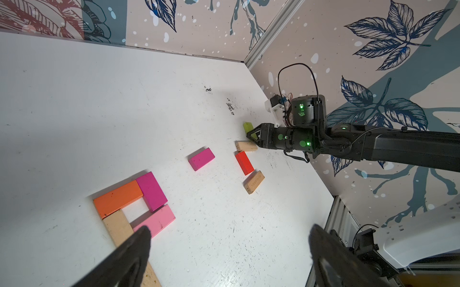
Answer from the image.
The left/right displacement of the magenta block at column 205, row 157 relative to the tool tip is 56 millimeters left.
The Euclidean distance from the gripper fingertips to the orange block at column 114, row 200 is 232 millimeters.
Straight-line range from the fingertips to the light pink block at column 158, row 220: 219 millimeters.
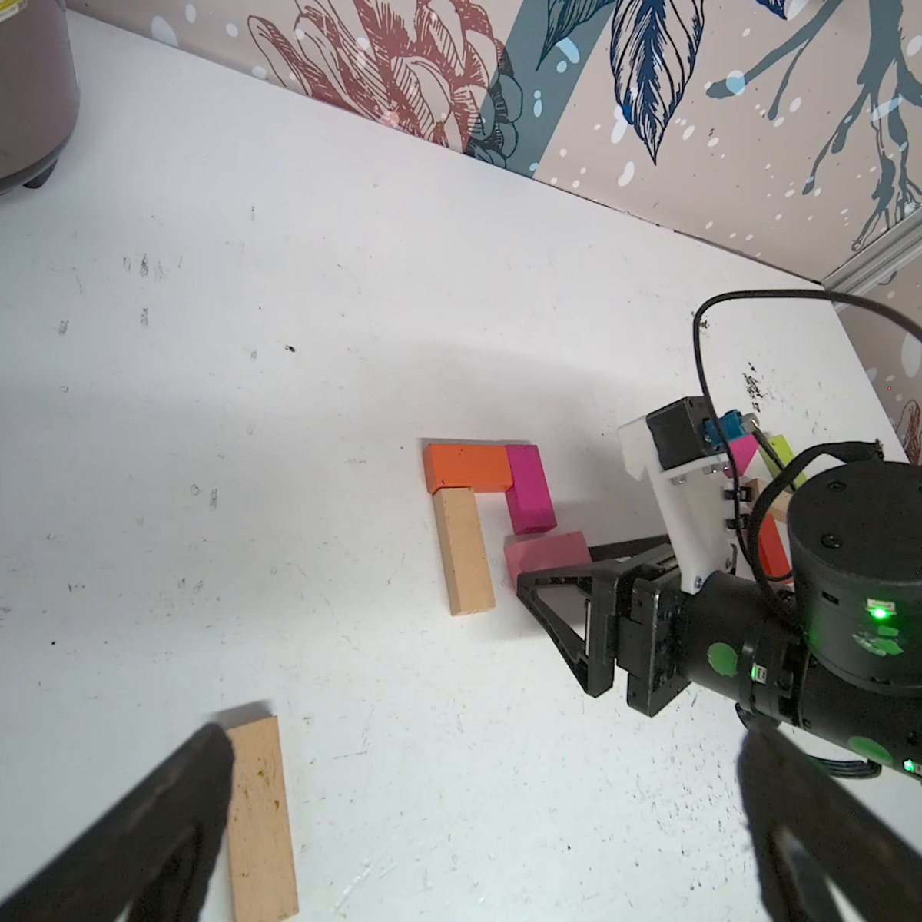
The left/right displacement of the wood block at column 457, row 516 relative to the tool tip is 16 millimeters left.
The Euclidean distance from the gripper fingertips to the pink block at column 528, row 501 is 273 millimeters.
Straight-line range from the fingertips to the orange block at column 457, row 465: 259 millimeters.
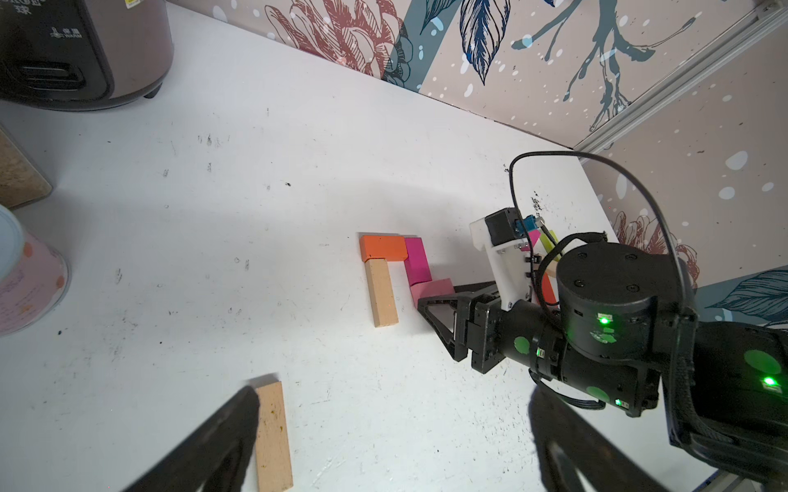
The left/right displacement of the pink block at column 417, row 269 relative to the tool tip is 33 millimeters right.
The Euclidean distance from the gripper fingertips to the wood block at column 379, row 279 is 237 millimeters.
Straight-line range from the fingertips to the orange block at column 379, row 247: 258 millimeters.
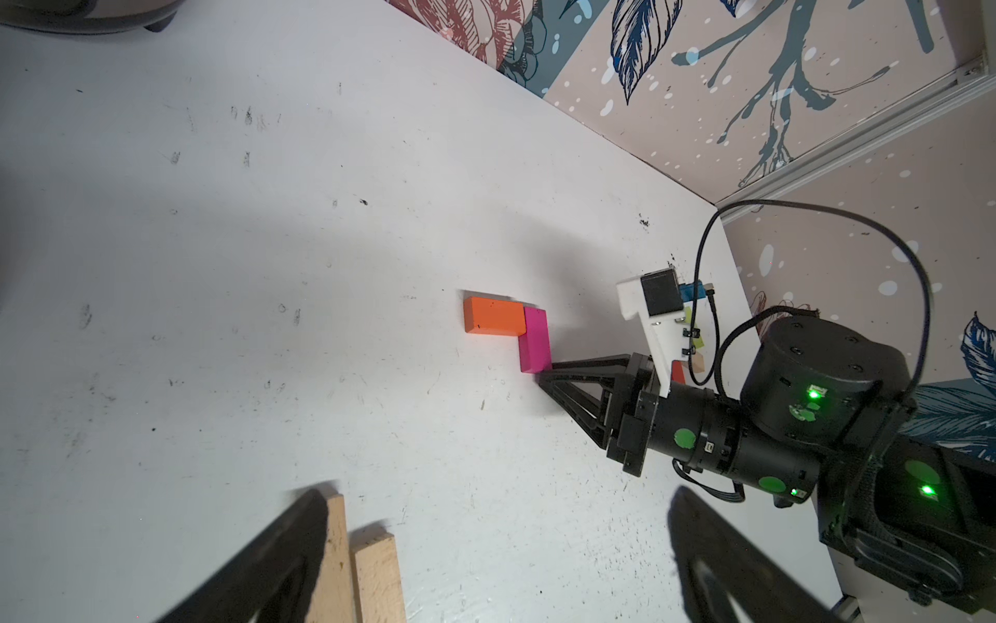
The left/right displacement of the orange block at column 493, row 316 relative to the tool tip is 2 millimeters left.
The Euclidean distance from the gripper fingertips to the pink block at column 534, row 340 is 247 millimeters.
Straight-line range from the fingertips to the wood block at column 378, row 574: 171 millimeters.
